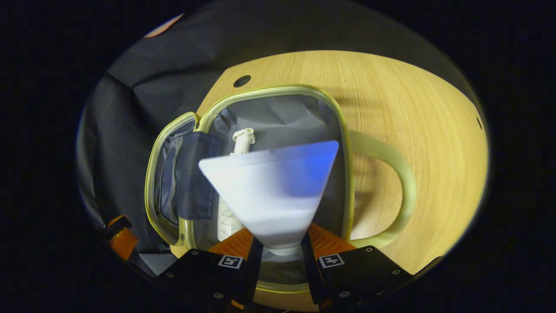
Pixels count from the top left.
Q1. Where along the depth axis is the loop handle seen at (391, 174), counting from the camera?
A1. 149 mm, roughly.

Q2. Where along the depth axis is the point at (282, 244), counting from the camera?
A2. 102 mm, roughly.

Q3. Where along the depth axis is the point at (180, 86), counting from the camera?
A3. 360 mm, roughly.

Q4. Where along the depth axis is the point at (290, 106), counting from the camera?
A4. 176 mm, roughly.

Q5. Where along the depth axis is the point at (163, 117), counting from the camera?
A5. 418 mm, roughly.

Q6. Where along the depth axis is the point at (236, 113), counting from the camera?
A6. 206 mm, roughly.

